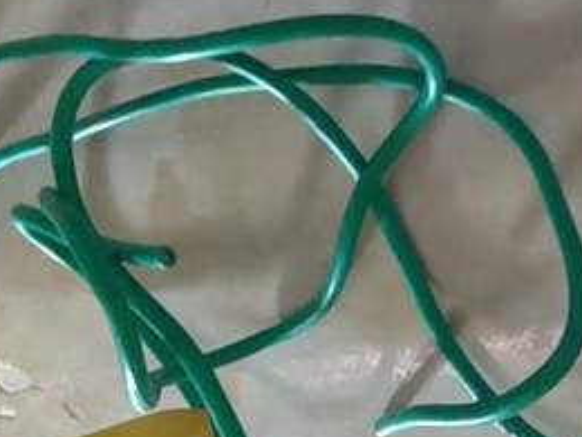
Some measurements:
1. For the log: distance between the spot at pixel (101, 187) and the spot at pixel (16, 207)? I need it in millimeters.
19 millimetres
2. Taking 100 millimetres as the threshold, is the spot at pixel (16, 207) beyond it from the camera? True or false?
true
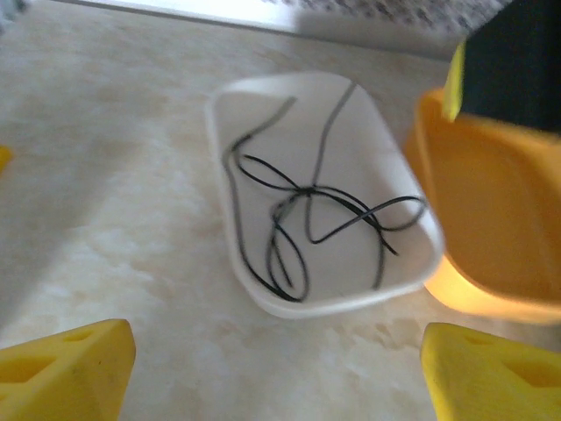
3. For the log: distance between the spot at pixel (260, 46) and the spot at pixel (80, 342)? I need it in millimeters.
497 millimetres
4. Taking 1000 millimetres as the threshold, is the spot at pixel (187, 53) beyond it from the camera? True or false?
false
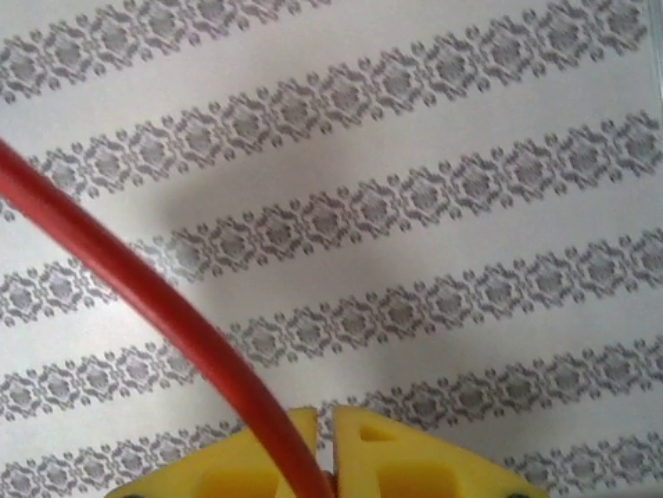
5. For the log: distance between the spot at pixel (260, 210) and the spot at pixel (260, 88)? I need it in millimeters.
143 millimetres
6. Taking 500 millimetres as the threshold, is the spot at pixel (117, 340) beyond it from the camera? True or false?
true
